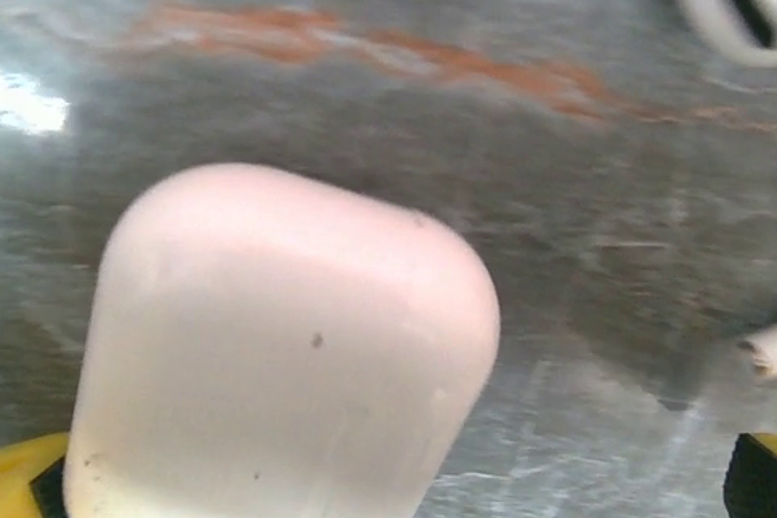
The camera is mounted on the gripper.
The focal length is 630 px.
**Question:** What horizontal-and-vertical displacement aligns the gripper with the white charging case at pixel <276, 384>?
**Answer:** left 1.5 cm, then up 2.9 cm

